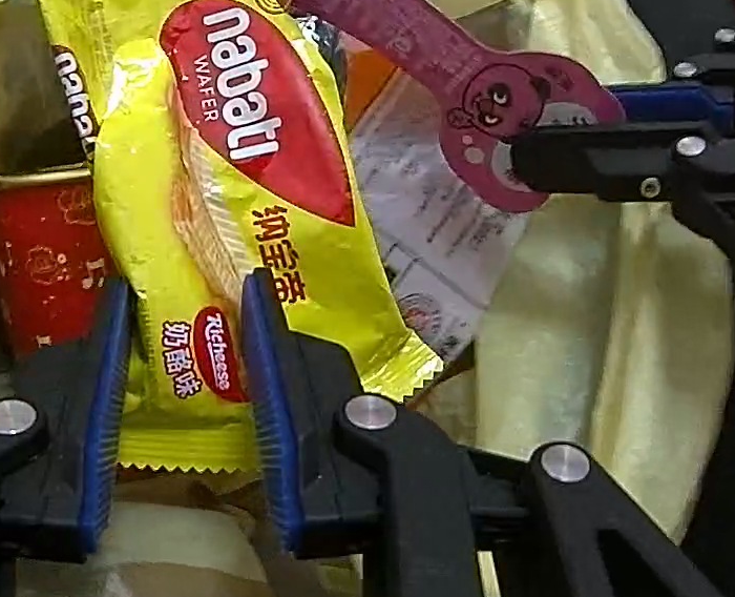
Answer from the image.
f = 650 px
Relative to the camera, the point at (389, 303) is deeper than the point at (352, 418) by 5.8 centimeters.
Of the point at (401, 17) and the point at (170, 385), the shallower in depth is the point at (170, 385).
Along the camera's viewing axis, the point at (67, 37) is 11.1 centimeters out.
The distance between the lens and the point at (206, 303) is 11.9 centimeters.
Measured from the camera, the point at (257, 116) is 12.9 centimeters away.
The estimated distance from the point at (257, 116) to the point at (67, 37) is 4.3 centimeters.
